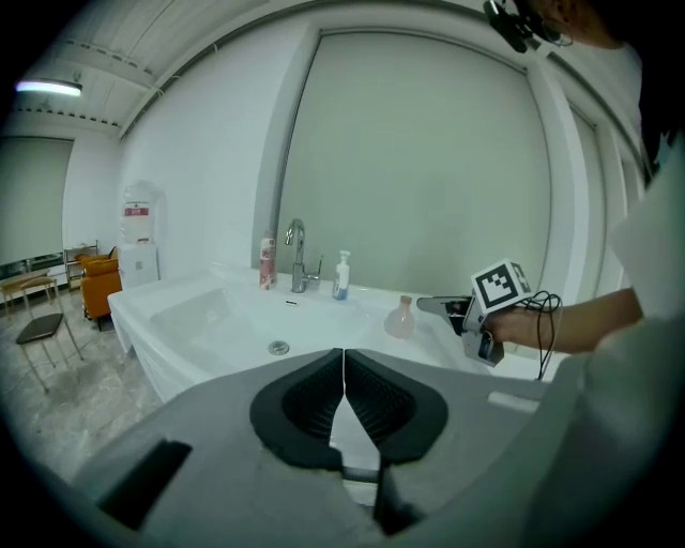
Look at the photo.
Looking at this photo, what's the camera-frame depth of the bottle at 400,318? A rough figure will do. Depth: 40 centimeters.
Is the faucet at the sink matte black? No, it's shiny silver.
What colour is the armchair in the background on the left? Orange.
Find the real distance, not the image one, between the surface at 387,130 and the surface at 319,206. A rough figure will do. It comes to 53 centimeters.
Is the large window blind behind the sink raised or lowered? Lowered.
